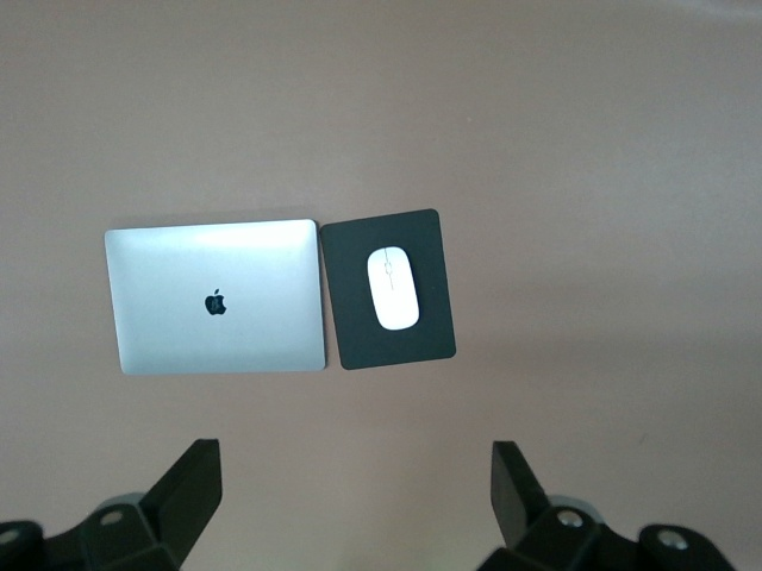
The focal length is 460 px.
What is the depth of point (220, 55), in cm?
61.6
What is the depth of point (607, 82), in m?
0.594
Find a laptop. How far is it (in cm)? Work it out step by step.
Position in the image: (212, 297)
Edges: (113, 305), (320, 294)
Span in pixels = √((320 - 113)² + (305 - 294)²) = 207 px
Physical span ≈ 30.4 cm
Distance from the camera = focal length × physical span / span in pixels = 460 × 30.4 / 207 = 67.6 cm
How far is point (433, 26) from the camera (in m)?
0.596
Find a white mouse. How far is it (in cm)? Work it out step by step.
Position in the image: (389, 274)
Edges: (384, 247), (401, 329)
Span in pixels = √((401 - 384)² + (329 - 247)²) = 84 px
Physical span ≈ 11.4 cm
Distance from the camera = focal length × physical span / span in pixels = 460 × 11.4 / 84 = 62.4 cm
